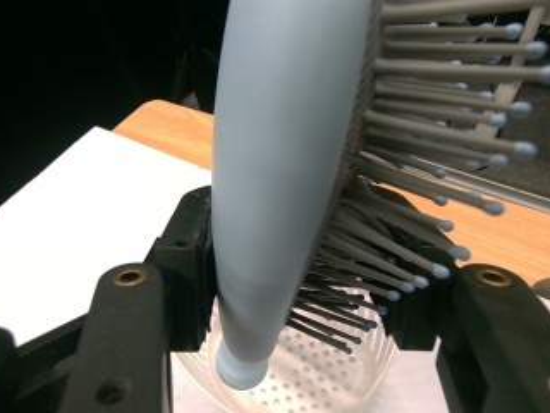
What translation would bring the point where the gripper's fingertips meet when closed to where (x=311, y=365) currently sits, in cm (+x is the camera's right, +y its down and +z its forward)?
(2.2, 10.5, 15.1)

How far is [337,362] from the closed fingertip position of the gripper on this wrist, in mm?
187

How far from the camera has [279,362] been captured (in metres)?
0.267

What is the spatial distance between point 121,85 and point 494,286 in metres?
1.342

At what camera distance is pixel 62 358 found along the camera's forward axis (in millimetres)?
64

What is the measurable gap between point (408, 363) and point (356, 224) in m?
0.221

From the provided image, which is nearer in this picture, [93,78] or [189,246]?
[189,246]

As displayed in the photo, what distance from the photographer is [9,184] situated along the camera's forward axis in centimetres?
100.8

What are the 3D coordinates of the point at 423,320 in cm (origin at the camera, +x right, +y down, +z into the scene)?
(3.2, 2.5, 8.3)

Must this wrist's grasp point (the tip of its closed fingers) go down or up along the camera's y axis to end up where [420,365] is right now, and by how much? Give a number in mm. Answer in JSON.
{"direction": "down", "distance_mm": 102}

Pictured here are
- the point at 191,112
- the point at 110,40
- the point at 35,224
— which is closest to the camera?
the point at 35,224

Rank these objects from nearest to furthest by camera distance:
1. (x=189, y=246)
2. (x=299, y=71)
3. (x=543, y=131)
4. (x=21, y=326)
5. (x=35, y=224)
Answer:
1. (x=299, y=71)
2. (x=189, y=246)
3. (x=21, y=326)
4. (x=35, y=224)
5. (x=543, y=131)

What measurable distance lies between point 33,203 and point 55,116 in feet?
2.516

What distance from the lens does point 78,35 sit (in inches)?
40.34

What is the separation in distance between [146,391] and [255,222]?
0.097 feet

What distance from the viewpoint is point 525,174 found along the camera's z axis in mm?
1187

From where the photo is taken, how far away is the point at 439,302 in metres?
0.078

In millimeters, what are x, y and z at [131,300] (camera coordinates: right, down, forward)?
(-25, 16, 64)

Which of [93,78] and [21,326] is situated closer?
[21,326]

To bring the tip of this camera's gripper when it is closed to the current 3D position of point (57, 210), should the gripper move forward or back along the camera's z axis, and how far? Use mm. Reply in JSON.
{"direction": "forward", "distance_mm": 295}

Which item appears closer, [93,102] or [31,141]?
[31,141]

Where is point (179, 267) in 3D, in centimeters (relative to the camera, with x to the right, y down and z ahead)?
(-2.0, 1.3, 7.6)

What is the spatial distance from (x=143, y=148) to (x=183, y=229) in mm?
406

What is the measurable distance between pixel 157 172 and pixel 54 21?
83.3 centimetres

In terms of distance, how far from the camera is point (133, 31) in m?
1.183

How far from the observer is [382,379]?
0.255 metres

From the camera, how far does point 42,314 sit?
12.80 inches
